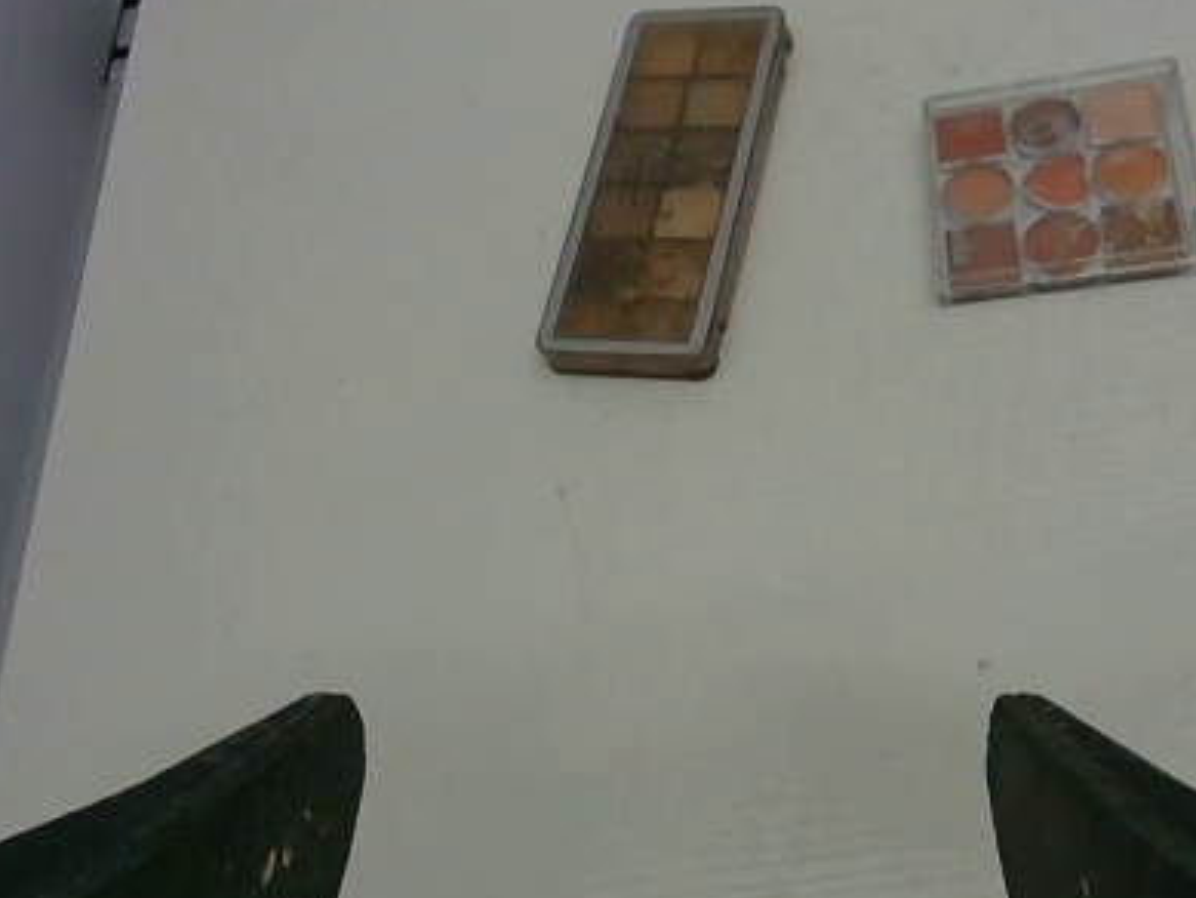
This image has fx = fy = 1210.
depth to the small square orange palette at <1065, 176>: 327 mm
width across the small square orange palette at <1065, 176>: 68 mm
sensor-to-brown palette at <641, 290> distance: 341 mm
